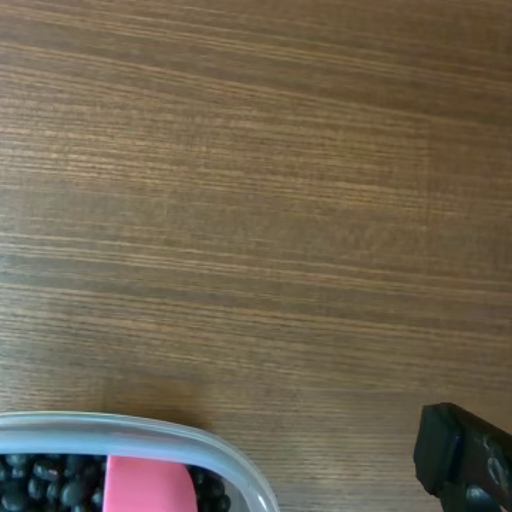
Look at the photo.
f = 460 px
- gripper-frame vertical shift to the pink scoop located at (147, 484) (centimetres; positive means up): -7.7
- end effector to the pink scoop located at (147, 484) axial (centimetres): 4.8
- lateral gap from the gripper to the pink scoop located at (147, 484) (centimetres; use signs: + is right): -2.2
